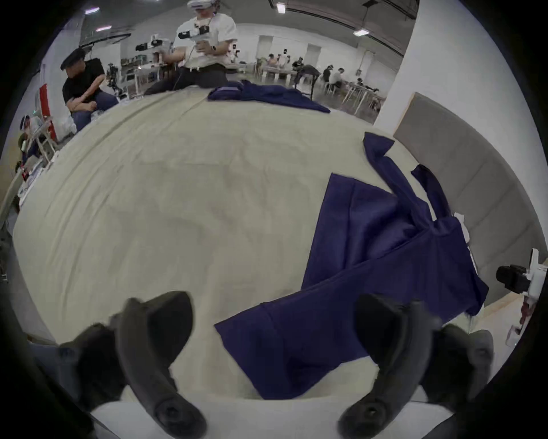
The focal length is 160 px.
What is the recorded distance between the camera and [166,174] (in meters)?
0.232

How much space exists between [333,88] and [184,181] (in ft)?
24.445

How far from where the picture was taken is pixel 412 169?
507 mm

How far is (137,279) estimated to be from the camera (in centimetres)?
13.5

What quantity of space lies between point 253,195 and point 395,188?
35.3 cm

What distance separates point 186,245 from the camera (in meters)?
0.174

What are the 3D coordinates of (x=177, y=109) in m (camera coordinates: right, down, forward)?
(-0.339, -0.387, 0.418)

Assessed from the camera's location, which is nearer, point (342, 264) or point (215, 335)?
point (215, 335)

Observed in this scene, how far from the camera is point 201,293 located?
0.484ft

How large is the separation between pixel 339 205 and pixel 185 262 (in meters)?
0.236

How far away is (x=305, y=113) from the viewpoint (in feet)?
1.800

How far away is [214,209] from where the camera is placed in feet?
0.690

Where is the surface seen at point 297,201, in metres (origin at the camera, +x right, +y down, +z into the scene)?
(0.036, -0.029, 0.248)

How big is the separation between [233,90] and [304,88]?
99.81 inches

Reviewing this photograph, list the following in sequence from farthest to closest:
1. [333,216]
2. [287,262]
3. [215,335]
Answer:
[333,216]
[287,262]
[215,335]

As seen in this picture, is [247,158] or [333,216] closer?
[333,216]

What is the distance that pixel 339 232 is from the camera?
0.727 feet

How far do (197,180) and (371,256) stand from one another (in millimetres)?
288

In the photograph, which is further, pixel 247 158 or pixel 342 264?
pixel 247 158

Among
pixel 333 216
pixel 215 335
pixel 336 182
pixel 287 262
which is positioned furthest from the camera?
pixel 336 182

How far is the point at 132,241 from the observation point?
0.515ft

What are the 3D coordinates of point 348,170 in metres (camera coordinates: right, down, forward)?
(0.170, -0.114, 0.339)

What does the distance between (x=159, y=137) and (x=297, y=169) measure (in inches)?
13.55
